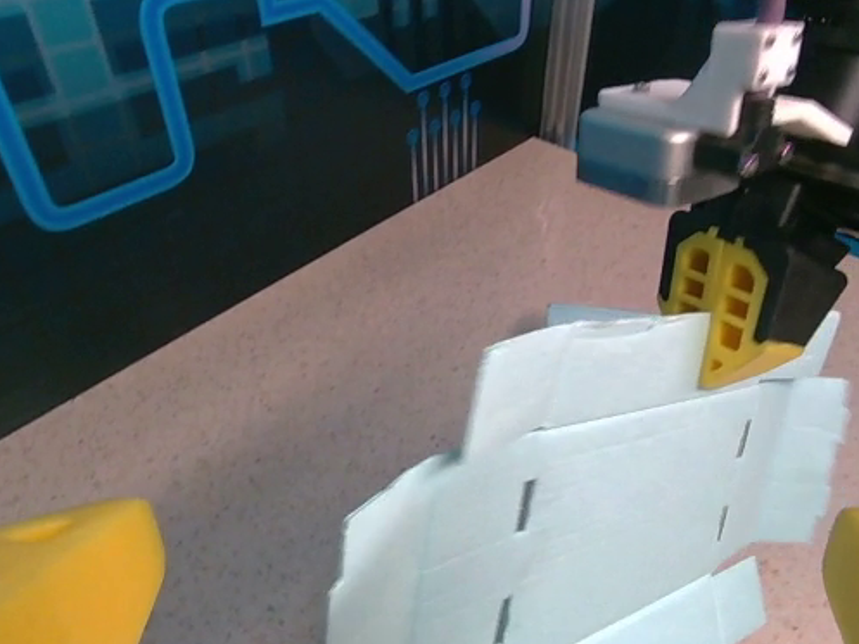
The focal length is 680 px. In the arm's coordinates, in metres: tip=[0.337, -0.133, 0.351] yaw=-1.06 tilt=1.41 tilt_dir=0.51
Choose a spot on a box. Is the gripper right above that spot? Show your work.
Box: at (621, 503)
Going straight down, the gripper lands: below the image
Error right in the image ≈ 0.053 m
Error up in the image ≈ 0.107 m
Image right, in the arm's axes = (cos(yaw), sin(yaw)) = (cos(-1.06), sin(-1.06)) = (0.489, -0.872)
Image up, in the arm's axes = (-sin(yaw), cos(yaw)) = (0.872, 0.489)
Move = error right · image right + error up · image up = 0.053 · (0.489, -0.872) + 0.107 · (0.872, 0.489) = (0.119, 0.006) m
Goal = tip + move = (0.337, -0.133) + (0.119, 0.006) = (0.456, -0.127) m
Length of the move = √(0.119² + 0.006²) = 0.119 m
Lined up (within 0.02 m)? 0.119 ≥ 0.02, so no
